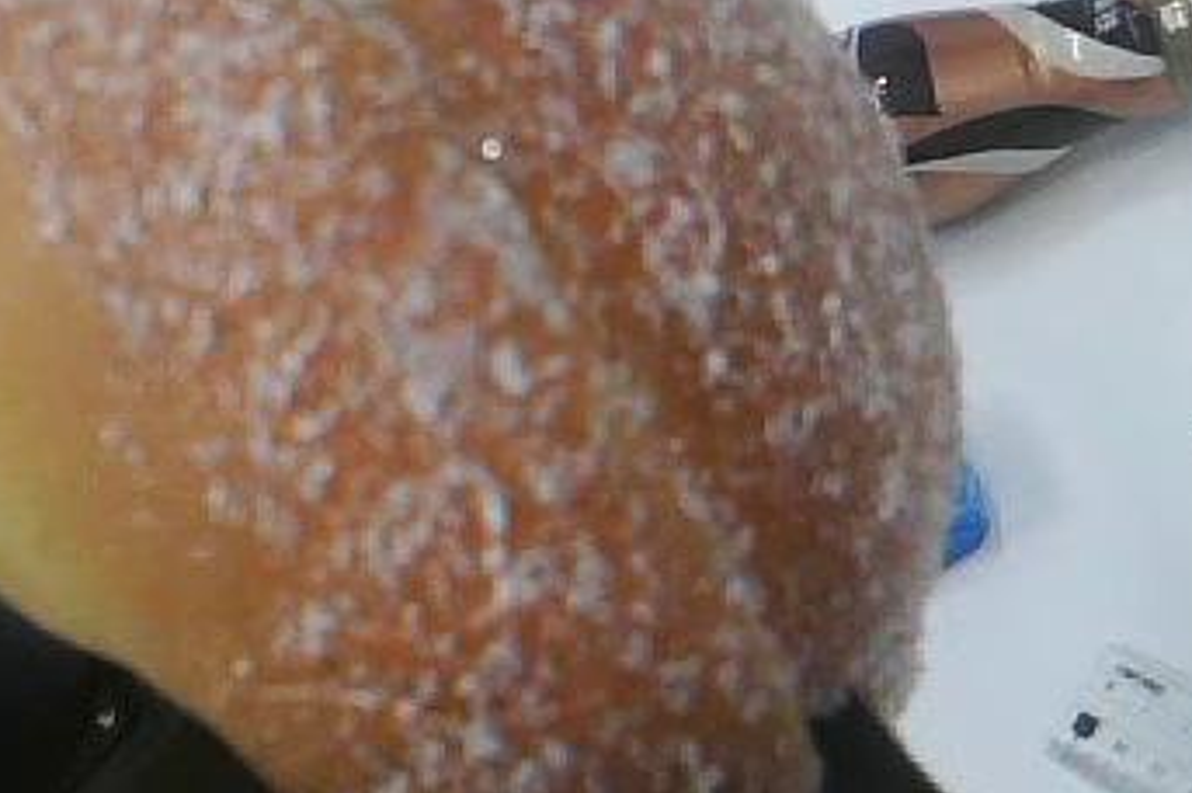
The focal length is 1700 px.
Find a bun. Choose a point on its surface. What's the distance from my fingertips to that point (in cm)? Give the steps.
Where the fingertips would meet: pixel (512, 704), depth ≈ 12.1 cm
Bun: pixel (352, 377), depth ≈ 8.2 cm
Ahead = object depth - fingertip depth = 8.2 - 12.1 = -3.9 cm
Right of the fingertips ≈ -0.7 cm
Down from the fingertips ≈ -2.4 cm
Distance = sqrt(ahead^2 + right^2 + down^2) = sqrt((-3.9)^2 + (-0.7)^2 + (-2.4)^2) = 4.6 cm
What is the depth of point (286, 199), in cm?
8.3
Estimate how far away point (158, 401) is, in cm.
8.4
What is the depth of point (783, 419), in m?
0.091
